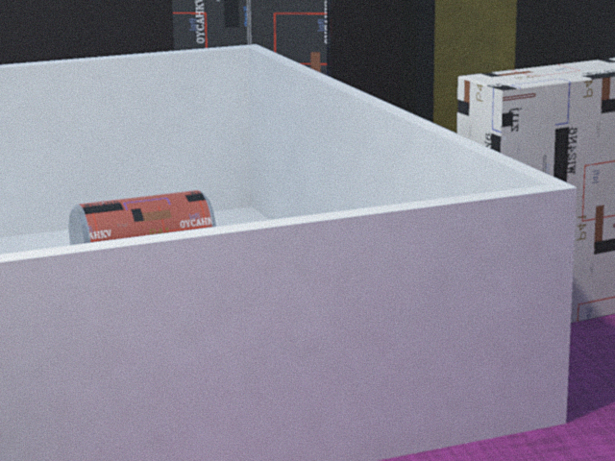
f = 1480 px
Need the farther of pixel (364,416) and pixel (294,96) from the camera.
Pixel (294,96)

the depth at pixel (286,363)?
About 92.9 cm

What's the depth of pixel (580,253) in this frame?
About 119.9 cm

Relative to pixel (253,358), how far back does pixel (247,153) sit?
About 60.3 cm

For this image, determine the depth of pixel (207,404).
About 91.5 cm

